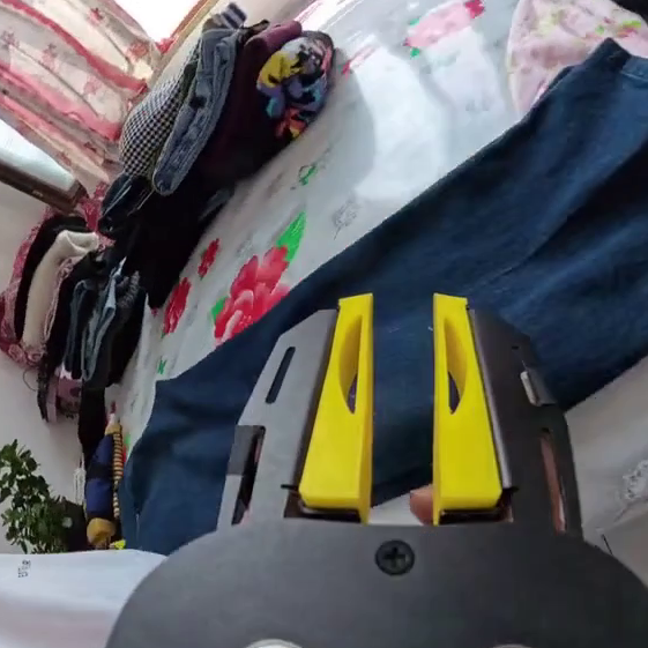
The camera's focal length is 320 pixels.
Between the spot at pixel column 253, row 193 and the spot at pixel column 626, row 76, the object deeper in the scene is the spot at pixel column 253, row 193.
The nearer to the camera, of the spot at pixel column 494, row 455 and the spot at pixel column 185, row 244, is the spot at pixel column 494, row 455.
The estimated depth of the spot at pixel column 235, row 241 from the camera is 0.561 m.
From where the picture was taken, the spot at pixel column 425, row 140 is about 0.291 m away.
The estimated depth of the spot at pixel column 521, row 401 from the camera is 0.070 m.
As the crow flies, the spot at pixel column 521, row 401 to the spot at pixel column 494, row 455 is 0.018 m.
